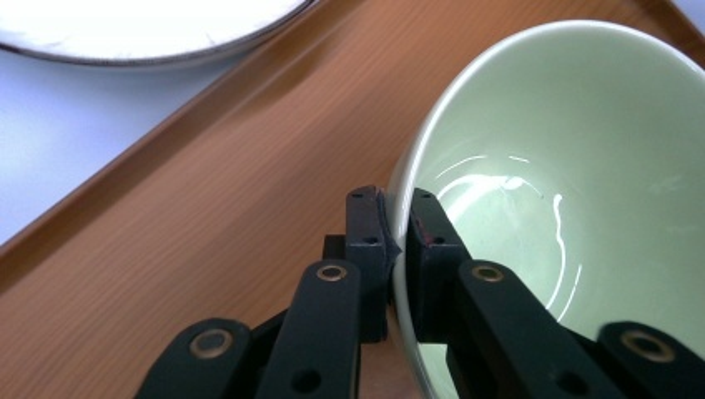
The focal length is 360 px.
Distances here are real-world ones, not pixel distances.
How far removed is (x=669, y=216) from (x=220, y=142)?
0.567 ft

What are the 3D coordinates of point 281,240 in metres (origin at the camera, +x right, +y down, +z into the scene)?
(-0.028, 0.016, 0.145)

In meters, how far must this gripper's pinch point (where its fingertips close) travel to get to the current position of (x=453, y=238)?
0.037

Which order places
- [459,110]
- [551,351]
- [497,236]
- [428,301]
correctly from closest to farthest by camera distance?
[551,351]
[428,301]
[459,110]
[497,236]

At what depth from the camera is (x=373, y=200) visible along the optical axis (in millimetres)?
97

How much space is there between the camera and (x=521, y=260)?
0.161 m

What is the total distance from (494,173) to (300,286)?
0.391ft

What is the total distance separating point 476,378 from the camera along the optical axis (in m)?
0.066

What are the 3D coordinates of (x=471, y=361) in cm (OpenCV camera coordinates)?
(2.3, 3.1, 6.8)

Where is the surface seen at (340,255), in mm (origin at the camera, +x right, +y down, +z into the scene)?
(-3, 13, 86)

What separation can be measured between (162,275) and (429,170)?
0.359ft

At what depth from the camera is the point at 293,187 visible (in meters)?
0.150

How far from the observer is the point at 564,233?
16.2 cm

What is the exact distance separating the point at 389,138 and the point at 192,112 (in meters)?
0.083

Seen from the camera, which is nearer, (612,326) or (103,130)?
(612,326)

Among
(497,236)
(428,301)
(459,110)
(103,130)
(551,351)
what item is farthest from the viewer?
(497,236)

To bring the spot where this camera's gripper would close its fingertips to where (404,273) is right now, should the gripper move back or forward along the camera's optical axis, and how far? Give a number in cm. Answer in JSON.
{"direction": "back", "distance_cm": 2.7}

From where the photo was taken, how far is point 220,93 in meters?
0.142

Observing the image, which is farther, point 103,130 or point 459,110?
point 103,130

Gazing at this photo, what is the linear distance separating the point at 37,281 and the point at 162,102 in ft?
0.257

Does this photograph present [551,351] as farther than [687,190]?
No

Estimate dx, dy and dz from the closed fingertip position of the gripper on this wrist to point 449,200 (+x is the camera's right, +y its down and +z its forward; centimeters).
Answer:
(3.2, -0.7, 4.2)

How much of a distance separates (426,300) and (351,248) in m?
0.020

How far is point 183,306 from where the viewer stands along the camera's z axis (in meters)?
0.133

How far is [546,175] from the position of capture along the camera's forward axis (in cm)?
16.0

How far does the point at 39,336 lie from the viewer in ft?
0.398

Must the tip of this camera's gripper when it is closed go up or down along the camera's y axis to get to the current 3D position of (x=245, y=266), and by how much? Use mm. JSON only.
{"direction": "down", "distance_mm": 19}
